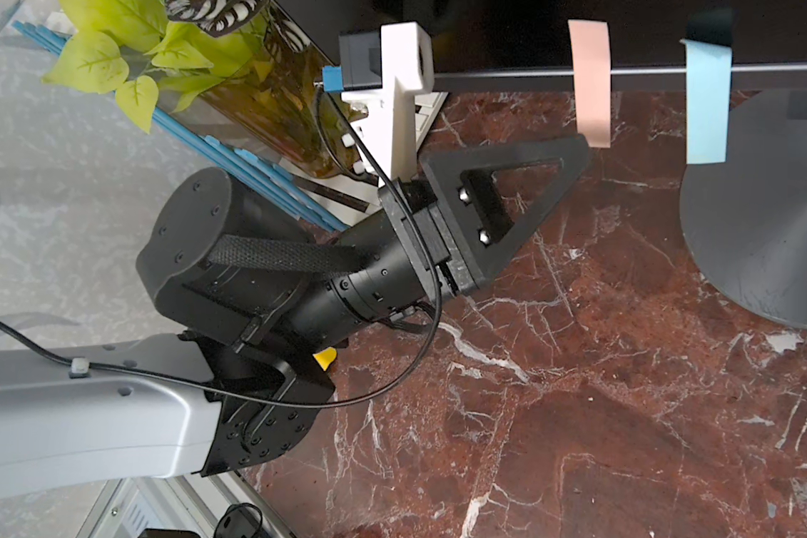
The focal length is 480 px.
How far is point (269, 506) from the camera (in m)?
0.498
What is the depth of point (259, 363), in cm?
27.4
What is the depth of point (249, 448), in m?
0.279
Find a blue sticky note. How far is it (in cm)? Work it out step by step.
Pixel: (707, 58)
Edge pixels: (707, 43), (710, 162)
Size in the image = √((710 − 707)² + (162 − 43)²) = 119 px
Actual size ≈ 5.9 cm
Distance = focal length × actual size / size in the image = 480 × 5.9 / 119 = 23.8 cm
